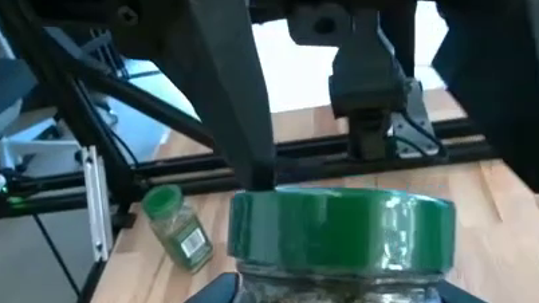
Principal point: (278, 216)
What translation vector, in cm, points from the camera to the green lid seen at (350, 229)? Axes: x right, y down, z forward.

(1.0, 0.2, 6.9)

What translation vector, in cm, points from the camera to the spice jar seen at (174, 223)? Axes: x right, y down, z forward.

(-12.0, 0.8, 47.1)

